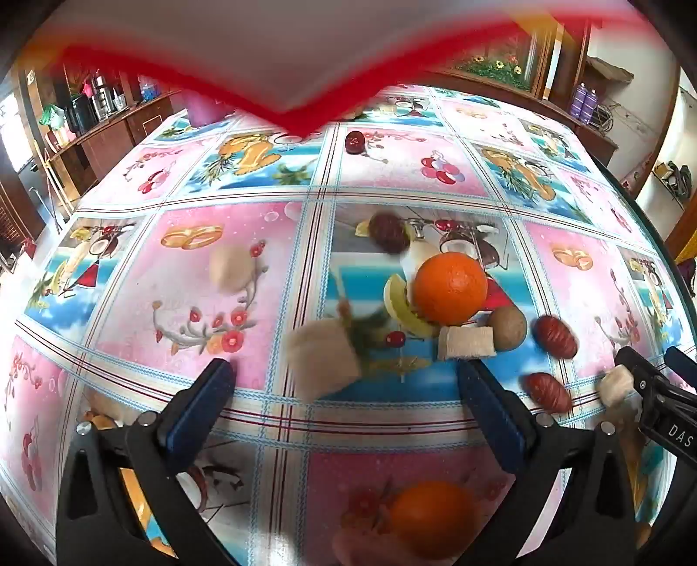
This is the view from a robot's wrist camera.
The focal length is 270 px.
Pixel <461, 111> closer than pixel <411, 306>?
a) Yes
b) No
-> b
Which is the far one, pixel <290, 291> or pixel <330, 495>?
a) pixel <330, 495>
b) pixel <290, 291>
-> b
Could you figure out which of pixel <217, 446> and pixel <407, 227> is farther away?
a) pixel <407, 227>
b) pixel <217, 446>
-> a
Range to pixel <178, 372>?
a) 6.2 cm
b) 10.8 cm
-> b
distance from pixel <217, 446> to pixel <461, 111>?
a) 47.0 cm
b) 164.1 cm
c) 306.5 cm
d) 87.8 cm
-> a
